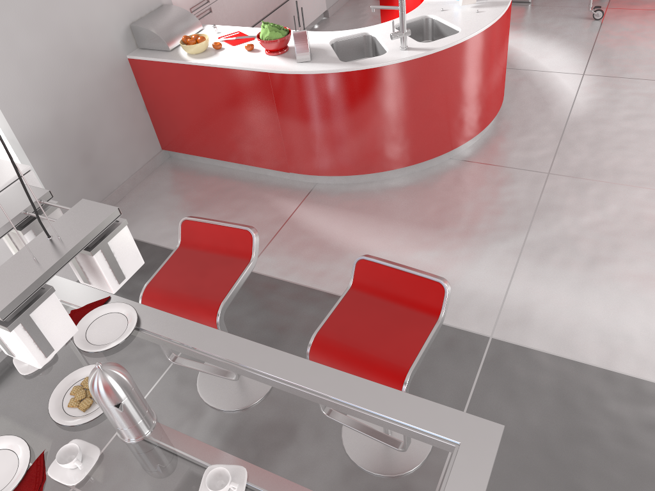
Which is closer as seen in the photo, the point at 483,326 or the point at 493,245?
the point at 483,326

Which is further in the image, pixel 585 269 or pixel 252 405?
pixel 585 269

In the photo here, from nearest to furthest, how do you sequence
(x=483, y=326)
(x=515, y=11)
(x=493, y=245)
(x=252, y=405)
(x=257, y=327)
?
(x=252, y=405) → (x=483, y=326) → (x=257, y=327) → (x=493, y=245) → (x=515, y=11)

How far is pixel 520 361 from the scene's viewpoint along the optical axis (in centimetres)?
277

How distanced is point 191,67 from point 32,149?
1.15 m

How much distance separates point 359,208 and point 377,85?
2.66 ft

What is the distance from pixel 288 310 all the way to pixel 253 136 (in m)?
1.42

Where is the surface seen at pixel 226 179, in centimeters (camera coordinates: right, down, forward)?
(-77, -50, 431)

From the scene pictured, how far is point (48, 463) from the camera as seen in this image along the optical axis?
1.55m

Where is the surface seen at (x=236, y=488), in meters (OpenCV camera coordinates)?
(-0.22, 0.59, 1.39)

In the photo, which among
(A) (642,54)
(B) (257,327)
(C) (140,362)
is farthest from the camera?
(A) (642,54)

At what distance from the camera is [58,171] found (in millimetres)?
3764

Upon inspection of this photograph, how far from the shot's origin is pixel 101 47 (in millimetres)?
3862

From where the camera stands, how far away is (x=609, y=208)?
3.51m

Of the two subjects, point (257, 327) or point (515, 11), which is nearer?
point (257, 327)

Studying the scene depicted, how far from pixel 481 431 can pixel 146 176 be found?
3671 mm

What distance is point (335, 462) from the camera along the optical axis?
145 cm

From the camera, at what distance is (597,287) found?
305 centimetres

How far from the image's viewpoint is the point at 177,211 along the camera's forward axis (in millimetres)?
4076

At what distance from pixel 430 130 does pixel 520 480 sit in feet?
7.55

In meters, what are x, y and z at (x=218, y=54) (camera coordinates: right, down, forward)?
(-0.74, -1.31, 3.87)

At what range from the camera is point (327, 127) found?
373cm

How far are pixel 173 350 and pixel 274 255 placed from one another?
1818mm
